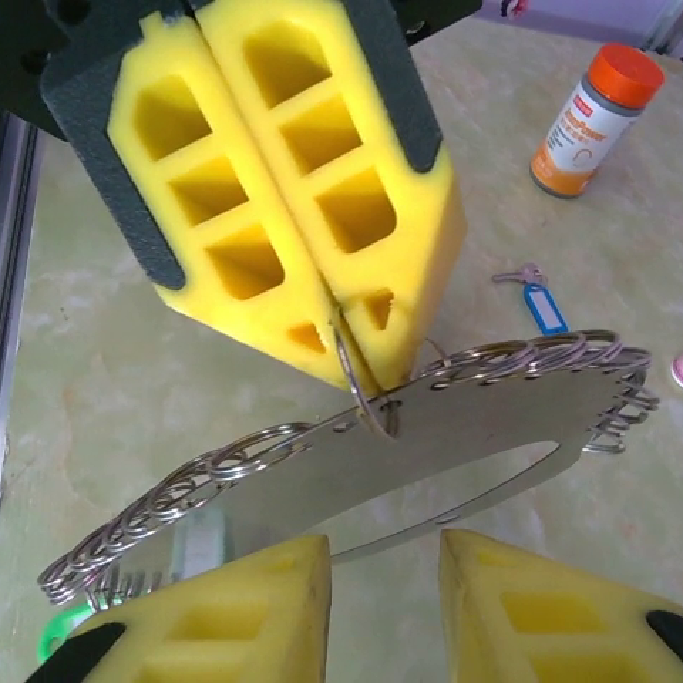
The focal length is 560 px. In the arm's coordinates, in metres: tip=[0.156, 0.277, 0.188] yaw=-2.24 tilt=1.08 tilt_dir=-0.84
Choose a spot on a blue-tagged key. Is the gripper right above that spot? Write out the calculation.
Blue-tagged key: pixel (537, 298)
Where the gripper would land: (261, 664)
Error right in the picture ≈ 0.168 m
Error up in the picture ≈ 0.225 m
Picture right, in the arm's axes = (cos(yaw), sin(yaw)) = (cos(-2.24), sin(-2.24)) = (-0.620, -0.784)
Picture up, in the arm's axes = (-sin(yaw), cos(yaw)) = (0.784, -0.620)
Move = error right × picture right + error up × picture up = 0.168 × (-0.620, -0.784) + 0.225 × (0.784, -0.620) = (0.072, -0.271) m
Goal = tip + move = (0.156, 0.277) + (0.072, -0.271) = (0.228, 0.006) m
Distance to move = √(0.072² + (-0.271)²) = 0.280 m
Lined up (within 0.02 m)? 0.280 ≥ 0.02, so no
